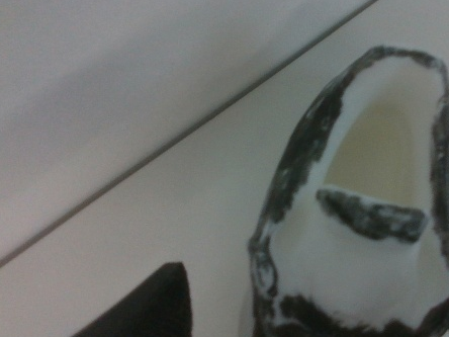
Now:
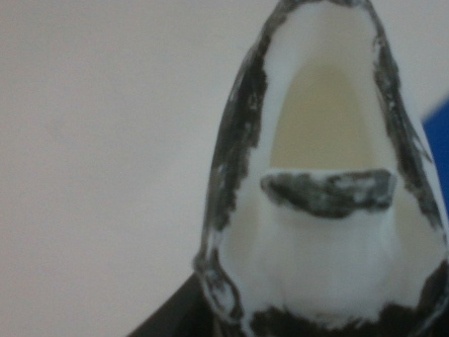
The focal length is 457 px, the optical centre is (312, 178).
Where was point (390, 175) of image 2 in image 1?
moved
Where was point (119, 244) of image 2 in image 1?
out of view
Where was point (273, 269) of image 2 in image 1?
moved
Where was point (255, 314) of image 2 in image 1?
moved
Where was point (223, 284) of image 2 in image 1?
on the gripper
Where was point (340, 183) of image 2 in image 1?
moved
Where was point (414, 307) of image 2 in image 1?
on the gripper
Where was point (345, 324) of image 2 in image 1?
moved
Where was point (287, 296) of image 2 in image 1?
moved
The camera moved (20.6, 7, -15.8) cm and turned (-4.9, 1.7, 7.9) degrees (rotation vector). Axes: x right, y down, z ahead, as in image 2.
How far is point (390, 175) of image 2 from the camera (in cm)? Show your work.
Same point in image 1: it moved, so can't triangulate
Depth by eye: about 10.8 cm
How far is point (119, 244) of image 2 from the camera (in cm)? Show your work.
Same point in image 1: out of view, so can't triangulate
Depth by eye: about 31.3 cm
